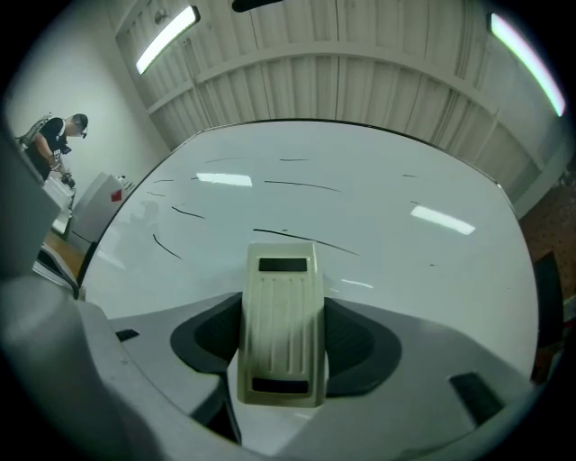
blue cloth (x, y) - blue cloth not visible
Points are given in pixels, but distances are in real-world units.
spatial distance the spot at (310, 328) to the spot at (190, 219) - 7.6 inches
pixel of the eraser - (281, 320)
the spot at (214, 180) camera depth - 8.2 inches
